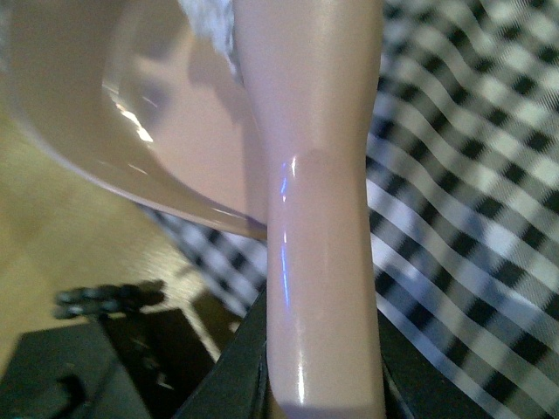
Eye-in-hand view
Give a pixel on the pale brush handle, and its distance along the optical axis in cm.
(319,217), 7.3 cm
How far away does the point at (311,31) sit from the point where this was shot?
8.1 cm
